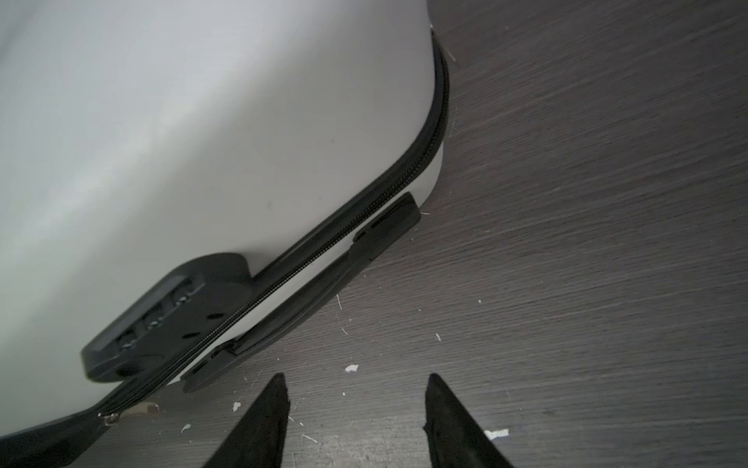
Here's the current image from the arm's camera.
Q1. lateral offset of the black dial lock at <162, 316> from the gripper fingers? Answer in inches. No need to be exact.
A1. 3 inches to the left

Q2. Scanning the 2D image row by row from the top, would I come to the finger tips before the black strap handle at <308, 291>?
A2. no

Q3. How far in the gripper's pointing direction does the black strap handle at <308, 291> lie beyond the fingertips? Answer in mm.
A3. 80 millimeters

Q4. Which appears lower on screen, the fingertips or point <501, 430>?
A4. point <501, 430>

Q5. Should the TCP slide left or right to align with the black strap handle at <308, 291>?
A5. left

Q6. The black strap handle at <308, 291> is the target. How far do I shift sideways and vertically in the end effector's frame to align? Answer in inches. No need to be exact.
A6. 1 inch to the left, then 1 inch down

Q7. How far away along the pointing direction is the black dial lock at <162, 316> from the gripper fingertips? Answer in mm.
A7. 15 millimeters

